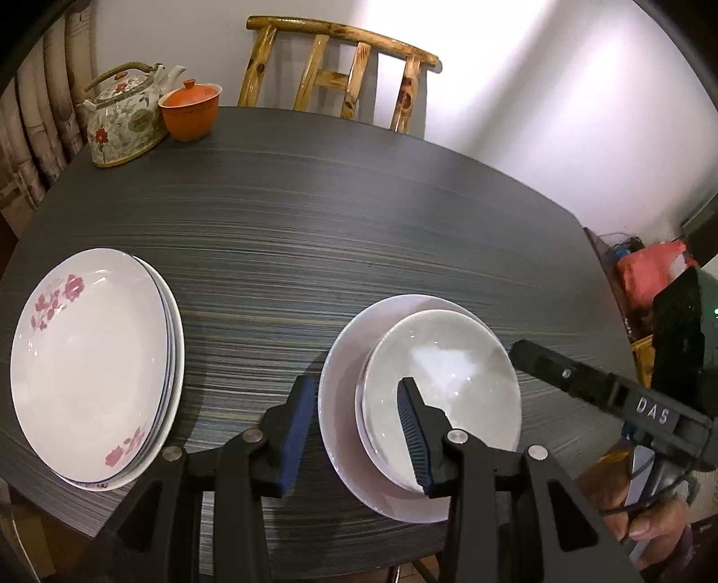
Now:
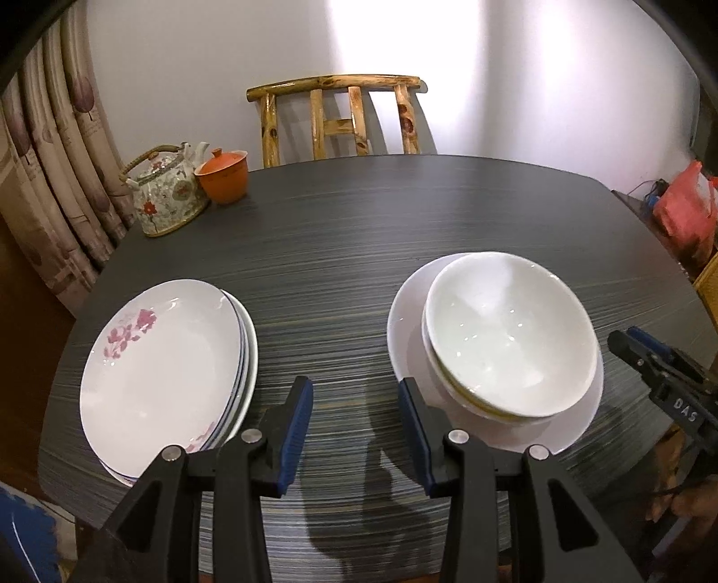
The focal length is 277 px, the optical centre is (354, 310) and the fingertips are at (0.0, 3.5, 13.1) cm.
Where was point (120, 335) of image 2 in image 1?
[47, 302]
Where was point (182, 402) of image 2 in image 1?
[109, 392]
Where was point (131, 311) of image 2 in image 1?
[59, 276]
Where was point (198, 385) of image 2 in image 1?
[125, 376]
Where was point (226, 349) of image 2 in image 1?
[151, 339]
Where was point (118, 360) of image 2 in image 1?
[45, 331]
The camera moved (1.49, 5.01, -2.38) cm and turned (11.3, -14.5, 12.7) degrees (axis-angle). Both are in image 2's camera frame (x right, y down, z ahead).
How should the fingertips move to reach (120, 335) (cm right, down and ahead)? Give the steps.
Same point in image 1: (47, 302)
Lens distortion: too large to triangulate
Estimated depth ≈ 19.0 cm
Right of the camera ≈ -22.0 cm
Down from the camera ≈ 2.3 cm
From the fingertips = (right, down, depth) − fingertips = (-22.0, 2.3, 19.0) − (0.0, 3.5, 13.1) = (-22.0, -1.2, 5.9) cm
Would the fingertips close on that exact spot? no
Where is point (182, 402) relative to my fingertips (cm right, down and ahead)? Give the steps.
Same point in image 1: (109, 392)
Lens distortion: too large to triangulate
Estimated depth ≈ 18.0 cm
Right of the camera ≈ -13.6 cm
Down from the camera ≈ 7.3 cm
From the fingertips = (right, down, depth) − fingertips = (-13.6, 7.3, 18.0) − (0.0, 3.5, 13.1) = (-13.6, 3.8, 4.9) cm
Would the fingertips close on that exact spot? no
